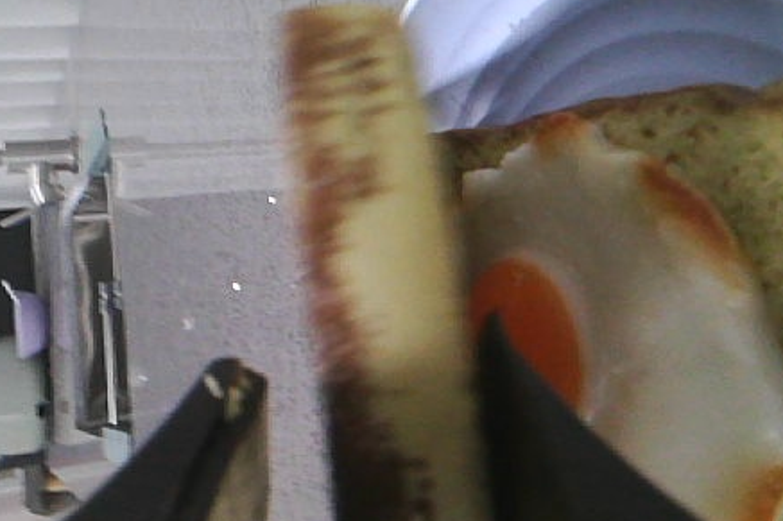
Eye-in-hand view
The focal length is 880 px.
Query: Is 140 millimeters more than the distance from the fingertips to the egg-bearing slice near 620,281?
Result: Yes.
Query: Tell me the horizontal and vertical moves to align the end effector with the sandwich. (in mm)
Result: right 52, up 11
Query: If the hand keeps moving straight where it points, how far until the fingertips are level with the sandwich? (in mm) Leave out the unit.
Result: 28
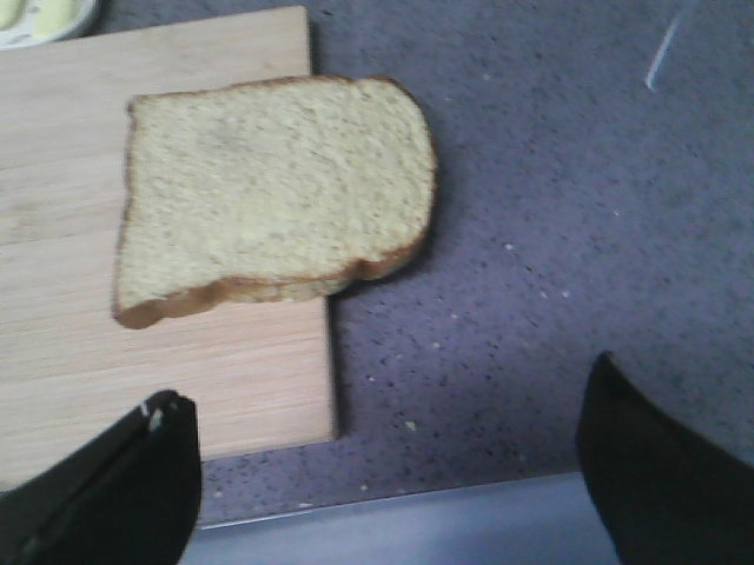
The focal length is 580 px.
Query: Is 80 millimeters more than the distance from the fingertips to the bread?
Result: No.
